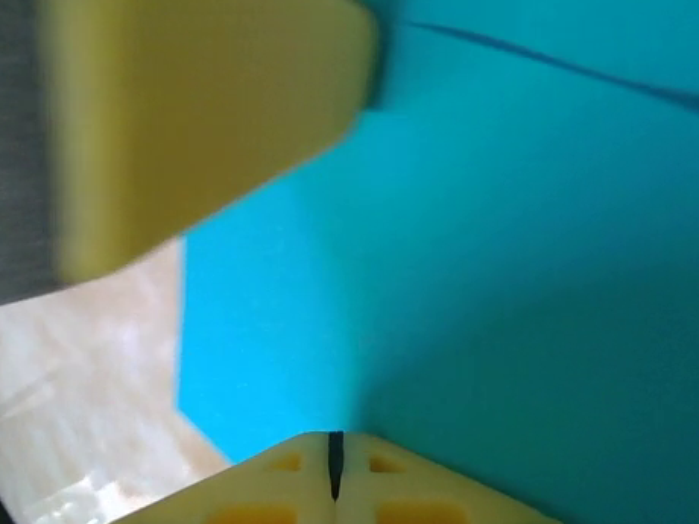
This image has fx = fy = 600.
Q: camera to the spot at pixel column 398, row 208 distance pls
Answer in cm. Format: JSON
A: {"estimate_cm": 7.8}
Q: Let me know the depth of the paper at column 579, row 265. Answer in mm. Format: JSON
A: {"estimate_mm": 64}
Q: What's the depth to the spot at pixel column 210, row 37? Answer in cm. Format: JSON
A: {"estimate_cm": 5.1}
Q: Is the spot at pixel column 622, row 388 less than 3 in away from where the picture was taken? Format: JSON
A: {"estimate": true}
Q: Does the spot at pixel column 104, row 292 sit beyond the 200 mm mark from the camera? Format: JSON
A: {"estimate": false}
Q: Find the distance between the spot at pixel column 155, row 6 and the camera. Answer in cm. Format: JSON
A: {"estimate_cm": 4.5}
